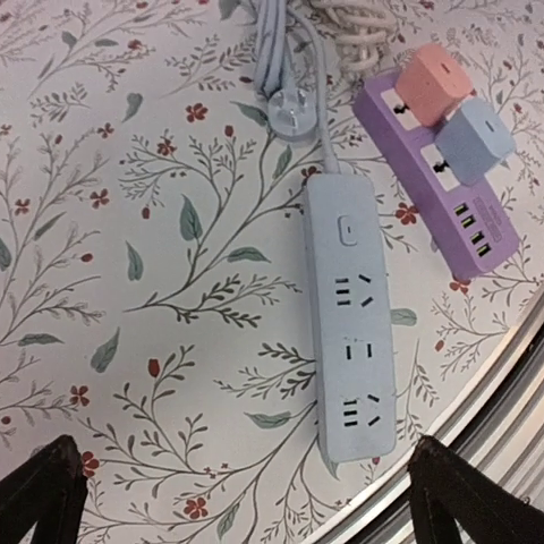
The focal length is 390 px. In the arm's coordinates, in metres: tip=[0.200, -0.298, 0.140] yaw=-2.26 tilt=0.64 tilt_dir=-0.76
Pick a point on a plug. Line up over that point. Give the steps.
Plug: pixel (345, 246)
Spot straight below the gripper: (234, 398)
Offset right in the image: about 0.063 m
Offset up in the image: about 0.090 m
Image right, in the arm's axes = (cos(yaw), sin(yaw)) = (cos(-2.26), sin(-2.26)) = (-0.636, -0.772)
Image up, in the arm's axes = (-sin(yaw), cos(yaw)) = (0.772, -0.636)
Move = offset right * image right + offset up * image up = 0.063 * (-0.636, -0.772) + 0.090 * (0.772, -0.636) = (0.029, -0.106) m
Goal = tip + move = (0.200, -0.298) + (0.029, -0.106) = (0.229, -0.404) m
Length of the move = sqrt(0.029^2 + (-0.106)^2) = 0.110 m
Lined up before the move (within 0.02 m)? 0.110 >= 0.02, so no
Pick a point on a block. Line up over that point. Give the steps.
Block: pixel (433, 84)
Spot straight below the gripper: (234, 398)
Offset right in the image: about 0.121 m
Offset up in the image: about 0.187 m
Image right, in the arm's axes = (cos(yaw), sin(yaw)) = (cos(-2.26), sin(-2.26)) = (-0.636, -0.772)
Image up, in the arm's axes = (-sin(yaw), cos(yaw)) = (0.772, -0.636)
Move = offset right * image right + offset up * image up = 0.121 * (-0.636, -0.772) + 0.187 * (0.772, -0.636) = (0.067, -0.212) m
Goal = tip + move = (0.200, -0.298) + (0.067, -0.212) = (0.267, -0.510) m
Length of the move = sqrt(0.067^2 + (-0.212)^2) = 0.222 m
Lined up before the move (within 0.02 m)? 0.222 >= 0.02, so no
